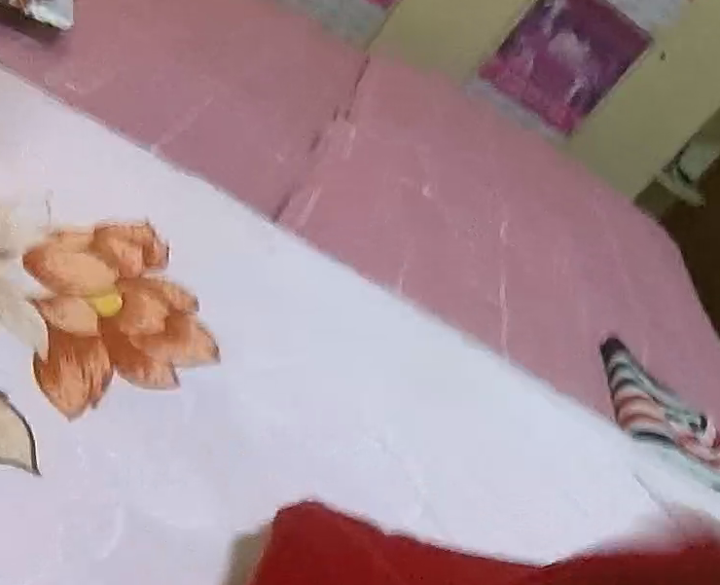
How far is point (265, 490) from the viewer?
195 millimetres

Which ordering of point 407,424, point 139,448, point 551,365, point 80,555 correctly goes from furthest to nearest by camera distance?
point 551,365
point 407,424
point 139,448
point 80,555

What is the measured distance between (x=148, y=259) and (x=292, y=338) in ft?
0.188

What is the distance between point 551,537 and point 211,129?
87.3cm

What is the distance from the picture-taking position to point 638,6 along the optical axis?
2.101 metres

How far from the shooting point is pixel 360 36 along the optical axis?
7.437 feet

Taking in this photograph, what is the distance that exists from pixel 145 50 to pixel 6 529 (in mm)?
1095

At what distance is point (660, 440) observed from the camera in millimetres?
858

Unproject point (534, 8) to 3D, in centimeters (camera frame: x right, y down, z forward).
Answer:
(49.9, -91.3, 215.4)

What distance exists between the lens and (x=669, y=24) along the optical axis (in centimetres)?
211.1

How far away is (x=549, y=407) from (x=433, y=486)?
0.097 m

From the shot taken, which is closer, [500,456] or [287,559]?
[287,559]

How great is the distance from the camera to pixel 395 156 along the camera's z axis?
1.129 m

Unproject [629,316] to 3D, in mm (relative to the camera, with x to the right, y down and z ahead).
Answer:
(449, 34, 1176)

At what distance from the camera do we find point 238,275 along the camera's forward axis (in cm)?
26.2

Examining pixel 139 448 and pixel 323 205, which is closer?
pixel 139 448

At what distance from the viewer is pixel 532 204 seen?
4.374 ft

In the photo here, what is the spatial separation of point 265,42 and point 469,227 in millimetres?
680

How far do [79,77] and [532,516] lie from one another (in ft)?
2.986

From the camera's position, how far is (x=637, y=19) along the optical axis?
212.3cm

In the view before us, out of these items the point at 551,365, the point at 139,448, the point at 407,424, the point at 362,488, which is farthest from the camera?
the point at 551,365

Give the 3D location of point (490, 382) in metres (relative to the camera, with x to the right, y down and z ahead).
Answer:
(0.054, 0.037, 0.299)

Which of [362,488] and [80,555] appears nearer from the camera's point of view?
[80,555]
